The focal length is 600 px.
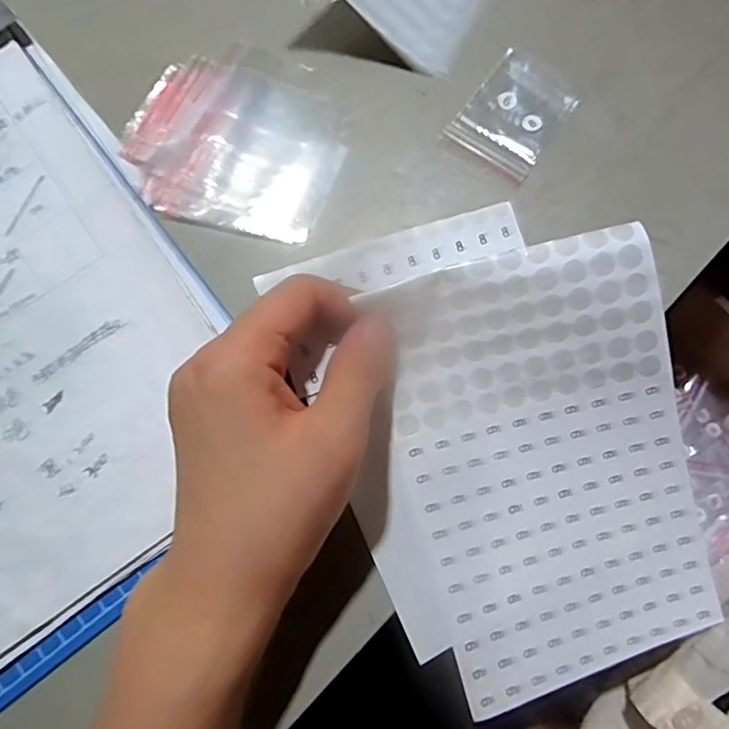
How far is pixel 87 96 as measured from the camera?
0.332 m

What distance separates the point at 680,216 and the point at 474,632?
0.223 m

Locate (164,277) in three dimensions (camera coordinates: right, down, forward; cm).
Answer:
(-9.5, -4.2, 29.9)

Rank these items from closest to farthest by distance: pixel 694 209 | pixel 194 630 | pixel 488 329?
pixel 194 630 < pixel 488 329 < pixel 694 209

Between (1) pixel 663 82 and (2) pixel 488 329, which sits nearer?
(2) pixel 488 329

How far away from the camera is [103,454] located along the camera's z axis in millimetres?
284

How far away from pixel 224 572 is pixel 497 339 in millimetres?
140

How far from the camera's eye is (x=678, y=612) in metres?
0.262

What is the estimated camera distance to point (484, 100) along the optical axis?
30.7 centimetres

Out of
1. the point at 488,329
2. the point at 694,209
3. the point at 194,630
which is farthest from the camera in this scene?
the point at 694,209

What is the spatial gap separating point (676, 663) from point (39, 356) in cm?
32.7

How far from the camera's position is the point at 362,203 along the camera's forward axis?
11.93 inches

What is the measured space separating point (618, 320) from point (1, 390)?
27.9 centimetres

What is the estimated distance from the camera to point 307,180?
1.003 ft

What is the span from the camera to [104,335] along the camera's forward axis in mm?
295

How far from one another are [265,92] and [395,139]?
74 millimetres

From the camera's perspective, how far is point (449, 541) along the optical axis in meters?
0.259

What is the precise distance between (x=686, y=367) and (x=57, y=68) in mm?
419

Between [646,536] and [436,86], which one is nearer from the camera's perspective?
[646,536]

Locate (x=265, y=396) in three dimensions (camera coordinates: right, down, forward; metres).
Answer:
(-0.033, 0.011, 0.209)

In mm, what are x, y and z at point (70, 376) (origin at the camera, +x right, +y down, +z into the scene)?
(-135, 5, 294)

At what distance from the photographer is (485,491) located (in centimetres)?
26.3
